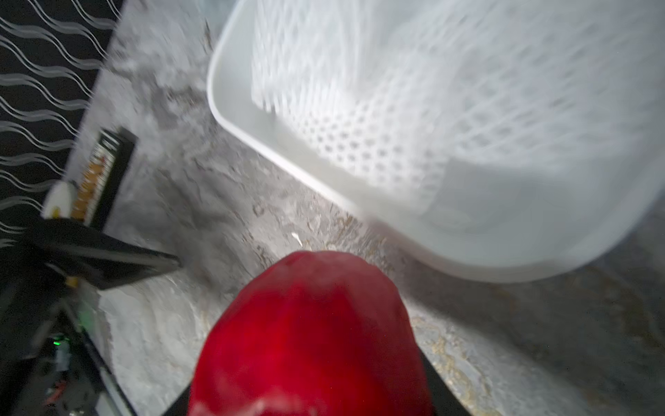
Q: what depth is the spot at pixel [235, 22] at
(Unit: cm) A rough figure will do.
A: 16 cm
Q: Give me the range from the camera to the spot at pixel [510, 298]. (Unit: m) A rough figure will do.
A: 0.13 m
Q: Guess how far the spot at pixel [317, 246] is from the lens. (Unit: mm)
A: 188 mm
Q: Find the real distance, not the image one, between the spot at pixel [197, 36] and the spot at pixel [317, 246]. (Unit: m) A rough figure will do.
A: 0.30 m
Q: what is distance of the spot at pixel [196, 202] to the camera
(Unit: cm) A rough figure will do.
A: 25 cm
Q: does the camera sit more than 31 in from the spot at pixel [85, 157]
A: no
